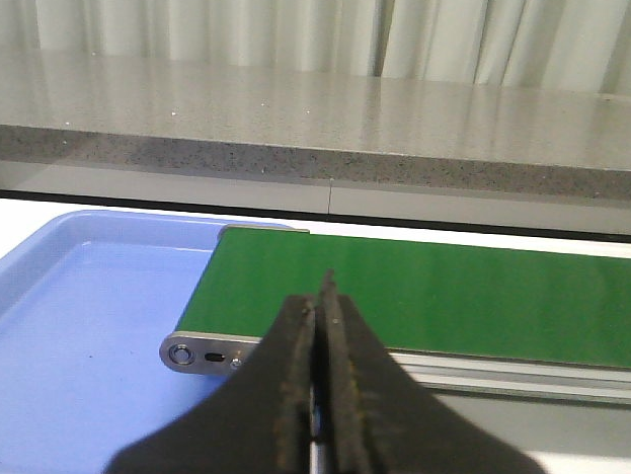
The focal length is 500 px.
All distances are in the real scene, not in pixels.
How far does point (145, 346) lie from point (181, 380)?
4.8cm

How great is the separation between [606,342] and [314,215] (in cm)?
37.3

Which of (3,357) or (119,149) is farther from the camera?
(119,149)

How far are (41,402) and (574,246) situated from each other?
1.866ft

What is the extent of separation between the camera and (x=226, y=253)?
0.394 meters

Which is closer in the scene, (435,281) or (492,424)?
(492,424)

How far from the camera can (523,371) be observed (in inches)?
12.00

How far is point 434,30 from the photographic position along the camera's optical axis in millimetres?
1102

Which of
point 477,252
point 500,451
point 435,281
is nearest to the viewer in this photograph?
point 500,451

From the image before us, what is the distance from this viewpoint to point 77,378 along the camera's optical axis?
0.353 meters

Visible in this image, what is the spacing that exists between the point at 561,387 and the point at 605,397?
2.9 centimetres

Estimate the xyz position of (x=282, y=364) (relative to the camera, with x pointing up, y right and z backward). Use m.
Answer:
(-0.021, -0.006, -0.085)

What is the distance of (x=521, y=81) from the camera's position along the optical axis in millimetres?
1145

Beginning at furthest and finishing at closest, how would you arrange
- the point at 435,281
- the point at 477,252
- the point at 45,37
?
the point at 45,37 > the point at 477,252 > the point at 435,281

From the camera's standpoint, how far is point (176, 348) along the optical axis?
303mm

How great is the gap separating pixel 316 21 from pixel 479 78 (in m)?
0.398

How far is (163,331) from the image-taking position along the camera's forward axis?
0.403 metres

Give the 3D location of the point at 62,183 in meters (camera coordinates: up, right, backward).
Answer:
(0.066, -0.311, -0.614)

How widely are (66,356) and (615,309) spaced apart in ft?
1.305

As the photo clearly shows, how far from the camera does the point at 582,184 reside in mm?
596

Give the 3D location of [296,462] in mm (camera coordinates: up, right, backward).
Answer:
(-29, -2, -65)

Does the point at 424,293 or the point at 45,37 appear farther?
the point at 45,37

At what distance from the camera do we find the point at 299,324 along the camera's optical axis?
0.336ft
